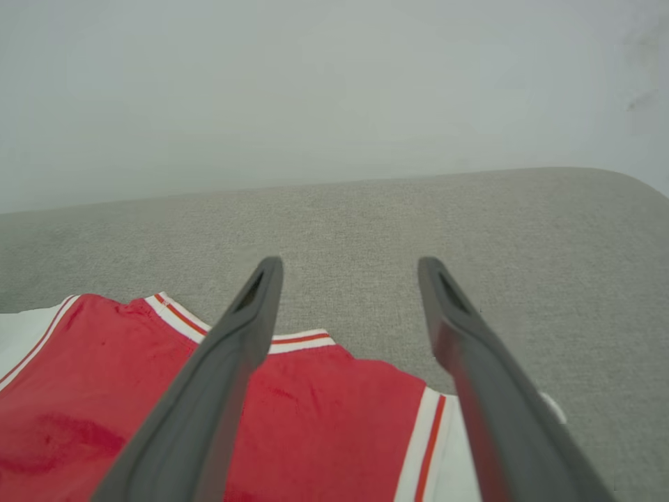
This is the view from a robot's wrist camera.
Question: Report the depth value at the spot at pixel [341, 226]. [cm] Answer in a sentence.
Answer: The spot at pixel [341, 226] appears at a camera distance of 34 centimetres.

Question: which is deeper the spot at pixel [467, 215] or the garment seen at [75, 390]
Answer in a sentence.
Answer: Of the two, the spot at pixel [467, 215] and the garment seen at [75, 390], the farther is the spot at pixel [467, 215].

